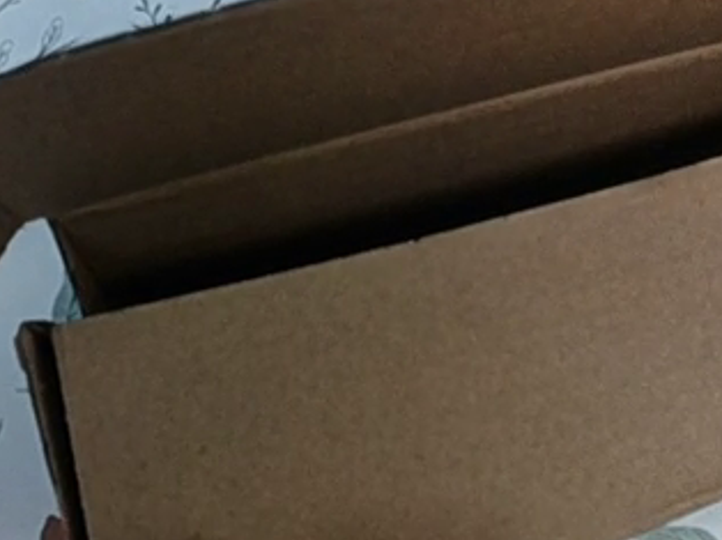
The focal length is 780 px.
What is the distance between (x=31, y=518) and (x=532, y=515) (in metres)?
0.138

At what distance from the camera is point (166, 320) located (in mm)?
105

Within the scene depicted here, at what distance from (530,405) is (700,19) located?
62mm

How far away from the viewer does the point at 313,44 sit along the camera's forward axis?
0.284 ft

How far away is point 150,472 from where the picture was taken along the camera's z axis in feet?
0.330

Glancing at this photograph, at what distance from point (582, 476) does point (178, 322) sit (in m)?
0.060

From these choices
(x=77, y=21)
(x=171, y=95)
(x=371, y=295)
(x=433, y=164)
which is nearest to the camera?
(x=171, y=95)

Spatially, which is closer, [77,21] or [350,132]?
[350,132]

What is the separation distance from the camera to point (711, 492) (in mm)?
104

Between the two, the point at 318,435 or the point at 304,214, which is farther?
the point at 304,214

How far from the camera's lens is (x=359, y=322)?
0.106m

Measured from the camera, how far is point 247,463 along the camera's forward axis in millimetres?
101

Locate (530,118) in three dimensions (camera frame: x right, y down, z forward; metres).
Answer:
(0.028, -0.024, 0.123)

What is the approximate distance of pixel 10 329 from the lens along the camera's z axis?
0.197 m

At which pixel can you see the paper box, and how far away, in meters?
[518,348], 0.106 meters

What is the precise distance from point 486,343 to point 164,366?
4.4cm

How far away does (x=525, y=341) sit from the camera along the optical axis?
0.107 m

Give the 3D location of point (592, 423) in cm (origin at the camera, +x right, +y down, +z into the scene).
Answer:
(3.2, 2.1, 10.5)
